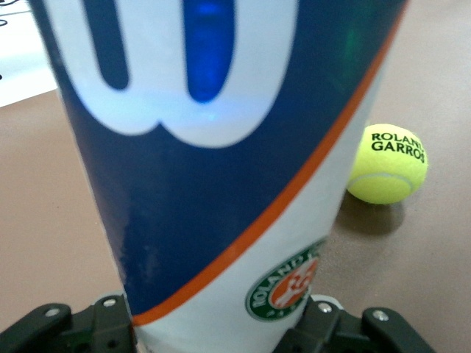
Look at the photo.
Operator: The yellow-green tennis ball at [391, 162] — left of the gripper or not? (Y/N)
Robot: N
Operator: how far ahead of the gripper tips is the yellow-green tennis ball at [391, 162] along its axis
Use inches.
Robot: 2.1 inches
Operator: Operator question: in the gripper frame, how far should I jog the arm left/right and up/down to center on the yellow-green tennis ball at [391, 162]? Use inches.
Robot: 4.9 inches right, 2.8 inches up
